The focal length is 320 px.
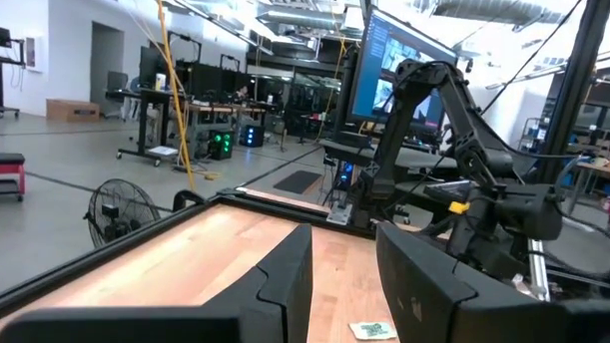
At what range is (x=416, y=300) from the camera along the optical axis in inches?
2.90

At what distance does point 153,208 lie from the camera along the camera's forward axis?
1.603 metres

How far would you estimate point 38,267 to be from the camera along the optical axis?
182.4cm

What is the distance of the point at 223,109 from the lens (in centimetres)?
539.5

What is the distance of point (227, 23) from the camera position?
5.998 m

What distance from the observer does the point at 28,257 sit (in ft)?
6.257

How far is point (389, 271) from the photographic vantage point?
3.54 inches

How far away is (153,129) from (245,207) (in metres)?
4.680

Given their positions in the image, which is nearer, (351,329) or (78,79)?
(351,329)

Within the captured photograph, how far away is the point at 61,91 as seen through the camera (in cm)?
583.8

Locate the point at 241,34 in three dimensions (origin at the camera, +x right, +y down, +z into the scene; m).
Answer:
(-1.181, -2.543, 6.036)

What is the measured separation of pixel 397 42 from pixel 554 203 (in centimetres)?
102.1

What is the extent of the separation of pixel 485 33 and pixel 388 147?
5449 mm

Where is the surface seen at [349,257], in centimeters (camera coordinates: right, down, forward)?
(9.1, 17.5, 65.1)

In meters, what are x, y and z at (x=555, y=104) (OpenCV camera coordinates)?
(0.523, -0.141, 0.658)

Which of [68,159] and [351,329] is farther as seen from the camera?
[68,159]

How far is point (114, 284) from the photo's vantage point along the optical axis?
444 mm

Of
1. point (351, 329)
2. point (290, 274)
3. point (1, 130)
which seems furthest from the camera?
point (1, 130)

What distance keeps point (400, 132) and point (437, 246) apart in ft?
0.901

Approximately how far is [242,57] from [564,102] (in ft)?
20.400

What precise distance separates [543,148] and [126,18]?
7.171 meters

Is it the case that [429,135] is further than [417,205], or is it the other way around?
[429,135]

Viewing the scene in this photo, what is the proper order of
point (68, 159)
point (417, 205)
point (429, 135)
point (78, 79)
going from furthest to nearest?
1. point (78, 79)
2. point (68, 159)
3. point (429, 135)
4. point (417, 205)
